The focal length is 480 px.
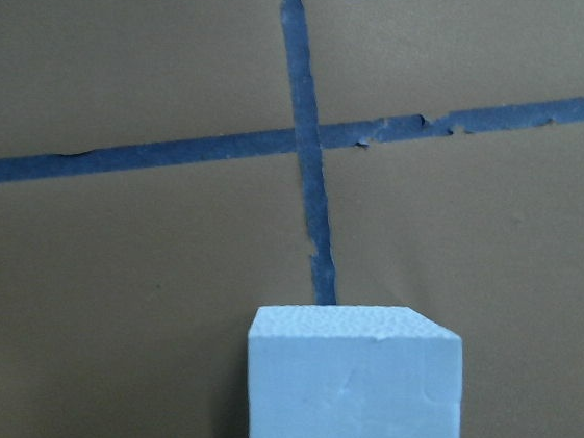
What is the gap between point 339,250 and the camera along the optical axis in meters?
0.194

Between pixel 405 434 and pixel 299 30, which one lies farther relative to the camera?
pixel 299 30

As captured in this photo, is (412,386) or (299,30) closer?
(412,386)

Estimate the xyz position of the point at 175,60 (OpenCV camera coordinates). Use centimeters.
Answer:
(-4.8, -6.5, 19.5)

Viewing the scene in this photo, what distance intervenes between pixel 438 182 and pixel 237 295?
9.3 centimetres

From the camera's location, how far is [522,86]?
0.197 m

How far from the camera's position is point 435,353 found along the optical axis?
0.133 metres

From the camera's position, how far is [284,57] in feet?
0.642

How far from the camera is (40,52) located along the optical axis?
0.635 feet

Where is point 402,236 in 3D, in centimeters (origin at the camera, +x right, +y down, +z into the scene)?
(4.4, 0.7, 19.4)

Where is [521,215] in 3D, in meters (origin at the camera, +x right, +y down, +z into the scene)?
(0.092, -0.001, 0.196)

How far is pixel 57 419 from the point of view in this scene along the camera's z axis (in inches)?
7.44

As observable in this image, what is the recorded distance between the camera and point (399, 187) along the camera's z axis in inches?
7.67

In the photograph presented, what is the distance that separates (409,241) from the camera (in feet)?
0.637

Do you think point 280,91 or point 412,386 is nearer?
point 412,386

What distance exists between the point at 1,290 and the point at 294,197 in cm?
12.3

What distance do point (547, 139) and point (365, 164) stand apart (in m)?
0.074

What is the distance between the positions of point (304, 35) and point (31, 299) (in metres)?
0.153

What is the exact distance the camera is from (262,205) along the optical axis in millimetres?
193

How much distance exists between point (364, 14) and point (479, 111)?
0.062 m

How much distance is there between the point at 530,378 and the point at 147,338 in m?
0.152
